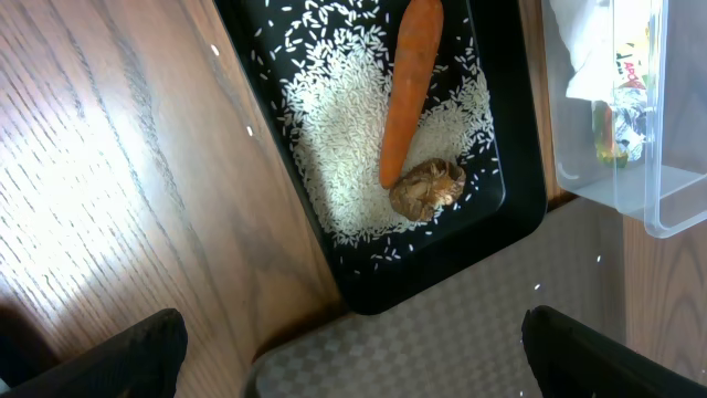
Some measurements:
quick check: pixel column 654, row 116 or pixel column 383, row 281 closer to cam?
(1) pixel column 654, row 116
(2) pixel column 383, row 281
1
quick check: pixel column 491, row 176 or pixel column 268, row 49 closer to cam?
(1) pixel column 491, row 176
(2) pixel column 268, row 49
2
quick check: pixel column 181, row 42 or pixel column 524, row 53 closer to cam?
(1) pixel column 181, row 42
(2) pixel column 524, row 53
1
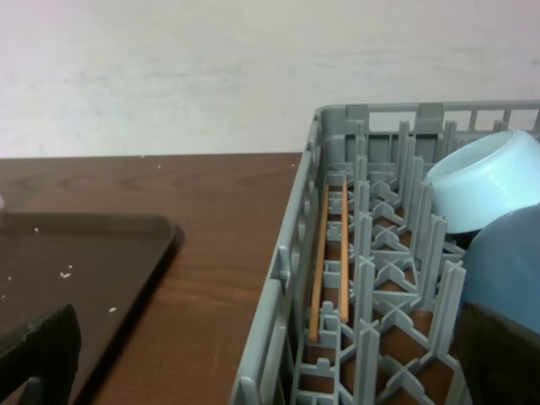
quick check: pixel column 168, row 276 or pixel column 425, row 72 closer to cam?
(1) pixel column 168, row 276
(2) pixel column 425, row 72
1
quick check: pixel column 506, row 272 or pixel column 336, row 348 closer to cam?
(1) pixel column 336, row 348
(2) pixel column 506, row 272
2
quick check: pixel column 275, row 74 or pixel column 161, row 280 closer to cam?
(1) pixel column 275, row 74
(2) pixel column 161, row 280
2
